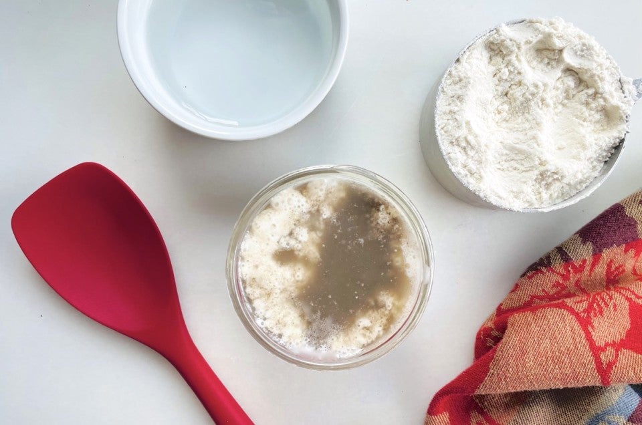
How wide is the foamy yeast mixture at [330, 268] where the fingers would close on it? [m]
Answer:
Around 0.077 m
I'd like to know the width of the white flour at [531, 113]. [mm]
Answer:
Around 79 mm
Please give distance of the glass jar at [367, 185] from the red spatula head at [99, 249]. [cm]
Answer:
Around 12.4 cm
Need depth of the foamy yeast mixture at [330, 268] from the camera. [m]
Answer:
Around 0.283 m
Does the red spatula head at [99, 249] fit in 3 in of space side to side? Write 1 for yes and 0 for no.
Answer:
1
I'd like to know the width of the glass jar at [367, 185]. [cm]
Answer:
Around 8.7 cm
